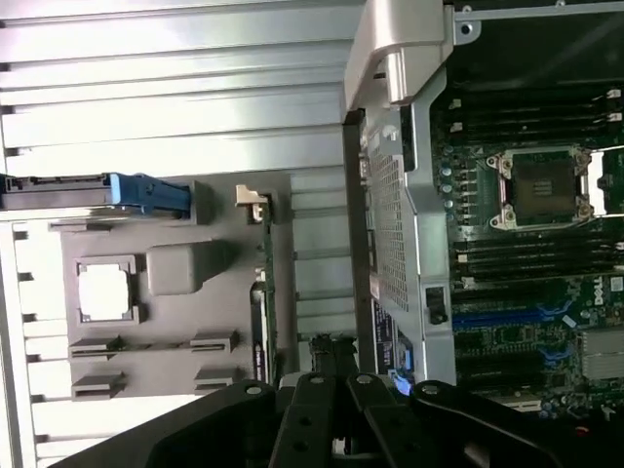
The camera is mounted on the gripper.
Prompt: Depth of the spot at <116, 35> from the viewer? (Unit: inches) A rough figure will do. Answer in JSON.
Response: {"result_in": 14}

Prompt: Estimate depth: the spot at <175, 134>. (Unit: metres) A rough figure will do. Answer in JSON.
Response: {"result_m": 0.37}

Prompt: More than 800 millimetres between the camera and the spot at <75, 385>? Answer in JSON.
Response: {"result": false}

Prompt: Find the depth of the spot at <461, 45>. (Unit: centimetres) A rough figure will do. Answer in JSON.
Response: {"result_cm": 20}

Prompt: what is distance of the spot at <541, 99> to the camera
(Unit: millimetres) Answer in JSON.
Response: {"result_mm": 348}

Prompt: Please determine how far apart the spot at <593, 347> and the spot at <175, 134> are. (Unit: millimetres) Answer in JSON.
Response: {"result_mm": 442}

